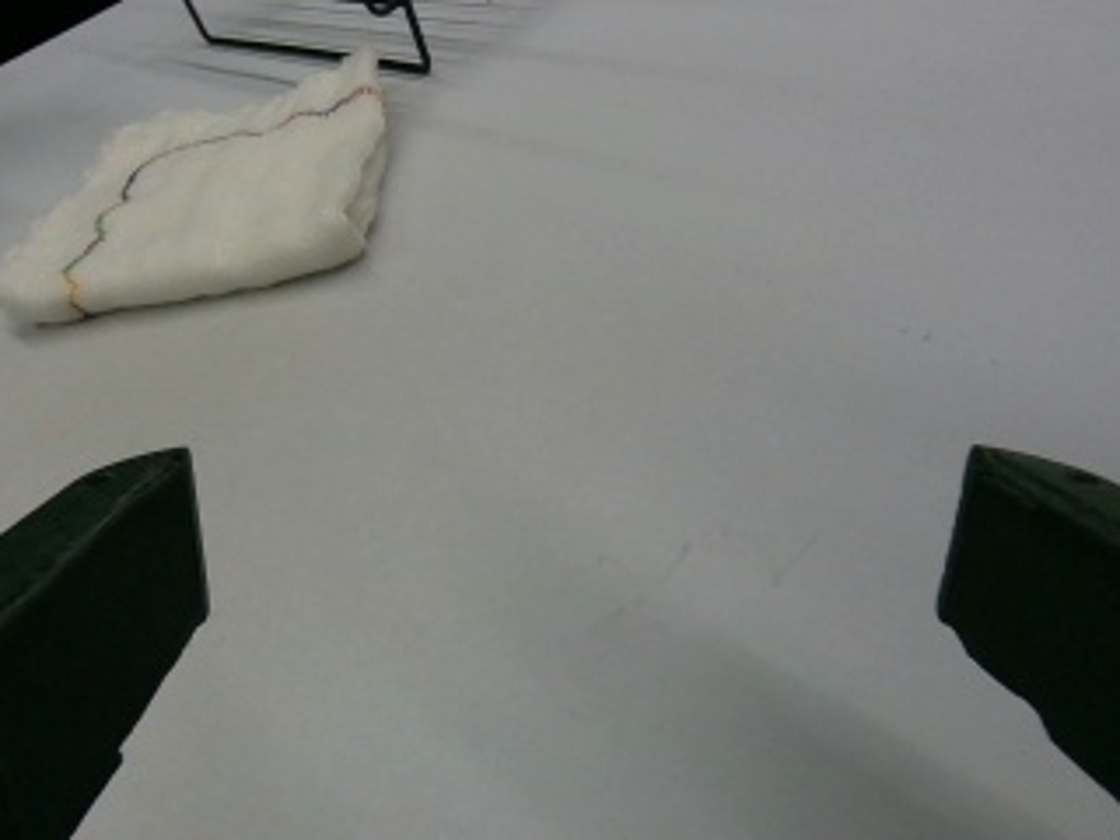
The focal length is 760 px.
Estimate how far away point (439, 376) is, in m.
0.212
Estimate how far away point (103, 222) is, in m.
0.294
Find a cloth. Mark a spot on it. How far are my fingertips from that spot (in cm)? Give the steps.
Where the fingertips would meet: pixel (559, 464), depth: about 11.2 cm
Cloth: pixel (218, 204), depth: about 27.7 cm
Forward = object depth - fingertip depth = 27.7 - 11.2 = 16.5 cm
Right of the fingertips: about -11.1 cm
Down from the fingertips: about -8.5 cm
Total distance = sqrt(forward^2 + right^2 + down^2) = sqrt(16.5^2 + (-11.1)^2 + (-8.5)^2) = 21.6 cm
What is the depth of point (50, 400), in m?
0.252
